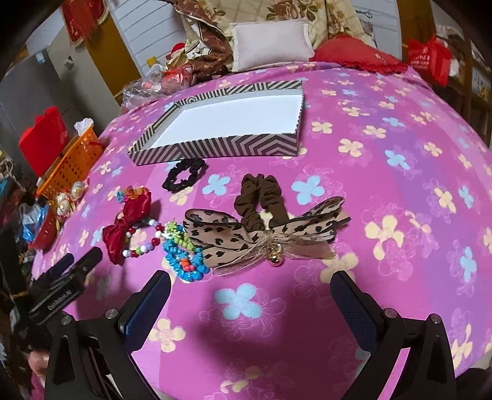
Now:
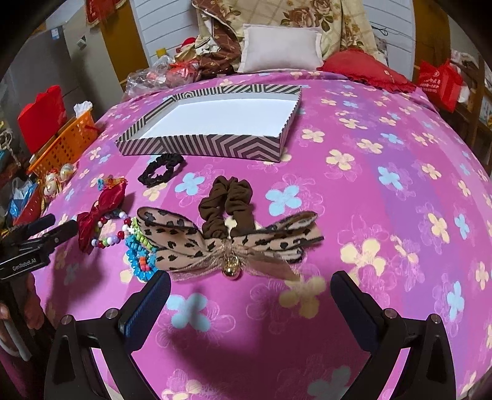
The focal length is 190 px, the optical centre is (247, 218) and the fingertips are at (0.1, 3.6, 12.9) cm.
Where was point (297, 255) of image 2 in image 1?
[330, 236]
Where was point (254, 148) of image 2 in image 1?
[273, 145]
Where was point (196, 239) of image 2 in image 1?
[242, 233]
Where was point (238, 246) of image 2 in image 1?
[279, 234]
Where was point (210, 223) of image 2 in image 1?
[248, 218]
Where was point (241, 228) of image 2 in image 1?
[277, 219]
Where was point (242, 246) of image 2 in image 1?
[283, 234]
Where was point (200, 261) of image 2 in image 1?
[247, 253]
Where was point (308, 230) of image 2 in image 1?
[337, 213]
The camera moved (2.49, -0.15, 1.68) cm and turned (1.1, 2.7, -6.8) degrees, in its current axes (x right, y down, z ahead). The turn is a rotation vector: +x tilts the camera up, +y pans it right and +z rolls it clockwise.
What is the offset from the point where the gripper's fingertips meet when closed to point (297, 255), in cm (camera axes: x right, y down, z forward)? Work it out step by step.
Match in image 1: (330, 236)
Lens distortion: too large to triangulate
Estimated depth ≈ 13.9 cm
Right of the camera ≈ 3.8 cm
Down from the camera ≈ 2.8 cm
Offset = (right, down, depth) - fingertips = (3.8, 2.8, 13.9) - (0.1, 3.6, 12.9) = (3.7, -0.8, 1.0) cm
Between the fingers? maybe
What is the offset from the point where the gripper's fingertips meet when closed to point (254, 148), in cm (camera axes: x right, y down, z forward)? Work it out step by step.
Match in image 1: (273, 145)
Lens distortion: too large to triangulate
Estimated depth ≈ 21.6 cm
Right of the camera ≈ 0.8 cm
Down from the camera ≈ -8.3 cm
Offset = (right, down, depth) - fingertips = (0.8, -8.3, 21.6) - (0.1, 3.6, 12.9) = (0.7, -11.9, 8.7) cm
Between the fingers? no
